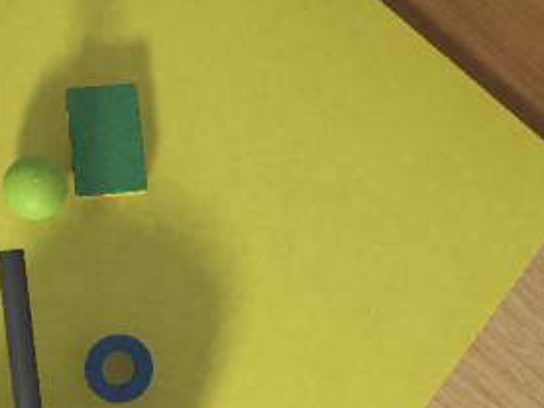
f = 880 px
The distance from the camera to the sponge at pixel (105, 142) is 32.5 inches.
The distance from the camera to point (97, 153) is 32.3 inches.
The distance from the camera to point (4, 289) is 26.4 inches.
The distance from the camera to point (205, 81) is 34.9 inches.
